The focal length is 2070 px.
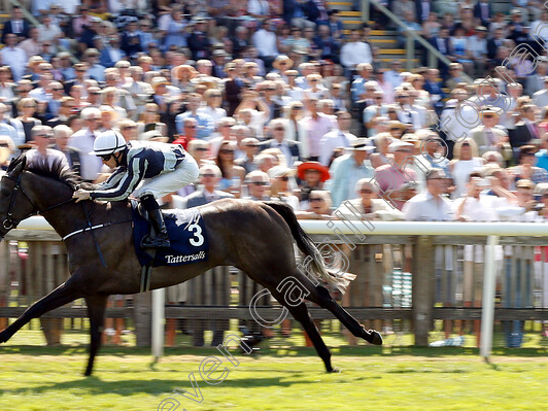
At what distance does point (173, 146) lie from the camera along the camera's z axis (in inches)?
526

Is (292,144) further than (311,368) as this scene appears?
Yes

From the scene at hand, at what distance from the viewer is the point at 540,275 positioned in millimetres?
14382

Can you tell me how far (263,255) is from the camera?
13.3 meters

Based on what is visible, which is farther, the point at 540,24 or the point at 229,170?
the point at 540,24

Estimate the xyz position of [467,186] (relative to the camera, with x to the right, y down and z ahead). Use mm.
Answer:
(1533, -147, 16412)

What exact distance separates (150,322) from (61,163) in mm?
1517

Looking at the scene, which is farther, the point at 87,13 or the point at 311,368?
the point at 87,13

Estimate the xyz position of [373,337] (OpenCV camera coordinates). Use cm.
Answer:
(64, 85, 1337)

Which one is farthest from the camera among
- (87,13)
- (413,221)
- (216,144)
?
(87,13)

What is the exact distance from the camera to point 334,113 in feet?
70.3

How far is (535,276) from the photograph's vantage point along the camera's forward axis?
1436 cm

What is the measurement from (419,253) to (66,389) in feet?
11.7

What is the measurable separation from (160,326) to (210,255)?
90 centimetres

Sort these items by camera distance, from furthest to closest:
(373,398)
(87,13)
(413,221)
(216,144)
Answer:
(87,13), (216,144), (413,221), (373,398)

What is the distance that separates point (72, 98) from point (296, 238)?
6964 mm

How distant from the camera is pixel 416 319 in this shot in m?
14.4

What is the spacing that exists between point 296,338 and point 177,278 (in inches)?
67.5

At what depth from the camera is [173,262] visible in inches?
511

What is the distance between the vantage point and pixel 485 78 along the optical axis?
80.7ft

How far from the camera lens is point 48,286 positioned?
14.1m

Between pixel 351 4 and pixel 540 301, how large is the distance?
15.1 m

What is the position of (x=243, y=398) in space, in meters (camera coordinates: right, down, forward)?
(-0.17, 1.06, 11.34)
